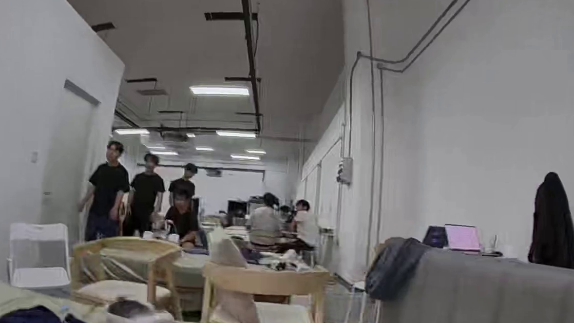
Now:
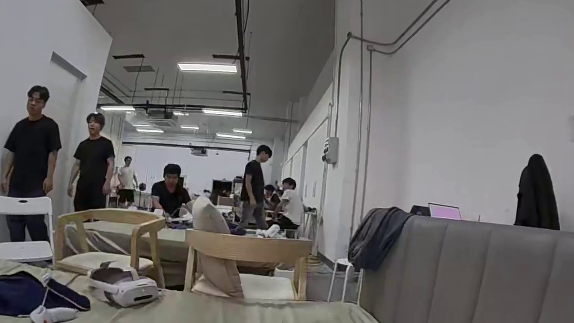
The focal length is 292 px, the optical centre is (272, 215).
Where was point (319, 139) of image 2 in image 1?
[333, 159]
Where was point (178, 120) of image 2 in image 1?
[193, 142]
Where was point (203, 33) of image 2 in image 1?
[214, 56]
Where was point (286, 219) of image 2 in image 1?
[302, 241]
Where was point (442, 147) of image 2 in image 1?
[456, 164]
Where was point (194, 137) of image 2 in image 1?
[209, 158]
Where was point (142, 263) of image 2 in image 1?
[159, 292]
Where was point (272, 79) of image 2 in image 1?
[284, 100]
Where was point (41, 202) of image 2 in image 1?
[56, 229]
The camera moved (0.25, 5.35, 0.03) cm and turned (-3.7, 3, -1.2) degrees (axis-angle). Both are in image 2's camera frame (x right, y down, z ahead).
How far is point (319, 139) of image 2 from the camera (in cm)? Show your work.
Match in image 1: (333, 159)
Lens distortion: small
With the camera's turn undone = (333, 159) rotated by (3.7, -3, 1.2) degrees = (319, 141)
Disparity in y = 141 - 139 = 2 px, too small to triangulate
Estimated depth ~ 537.6 cm
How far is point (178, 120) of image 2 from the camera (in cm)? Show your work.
Match in image 1: (193, 142)
Lens distortion: too large to triangulate
Estimated depth ~ 730.9 cm
